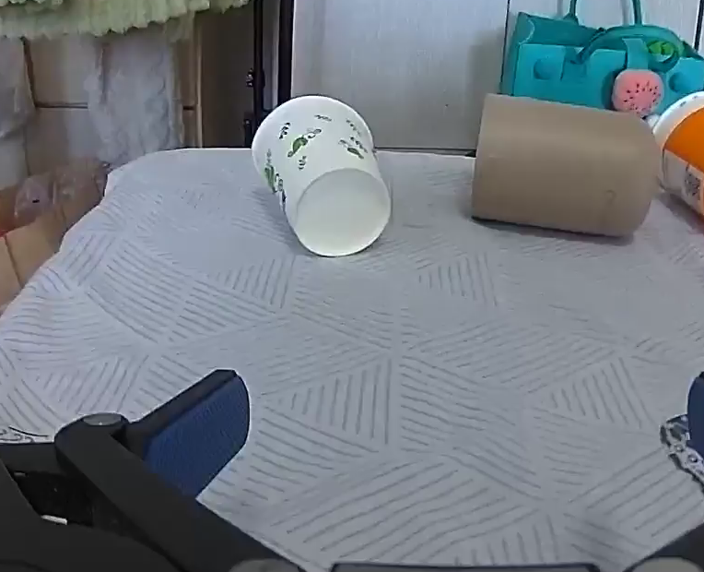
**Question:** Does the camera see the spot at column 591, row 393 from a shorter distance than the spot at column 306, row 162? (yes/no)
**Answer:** Yes

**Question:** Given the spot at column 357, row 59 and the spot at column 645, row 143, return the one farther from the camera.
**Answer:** The spot at column 357, row 59

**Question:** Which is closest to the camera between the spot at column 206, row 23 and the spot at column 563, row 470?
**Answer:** The spot at column 563, row 470

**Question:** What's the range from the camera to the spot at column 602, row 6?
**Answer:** 0.975 m

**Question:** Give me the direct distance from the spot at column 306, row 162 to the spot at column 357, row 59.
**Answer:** 0.742 m

